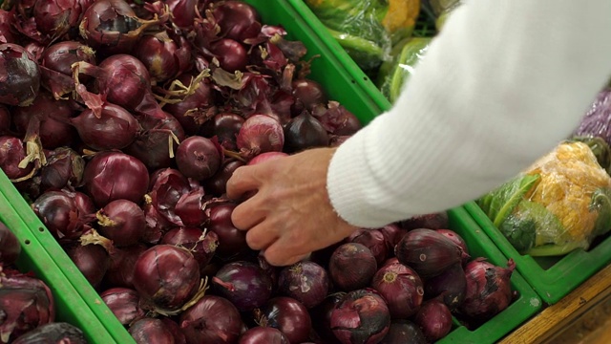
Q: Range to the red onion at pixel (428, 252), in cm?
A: Around 102.8cm.
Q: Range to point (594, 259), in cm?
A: Around 115.6cm.
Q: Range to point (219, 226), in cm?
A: Around 98.8cm.
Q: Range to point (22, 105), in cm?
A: Around 99.8cm.
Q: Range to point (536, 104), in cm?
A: Around 73.7cm.
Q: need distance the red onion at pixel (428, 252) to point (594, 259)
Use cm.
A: approx 23.5cm
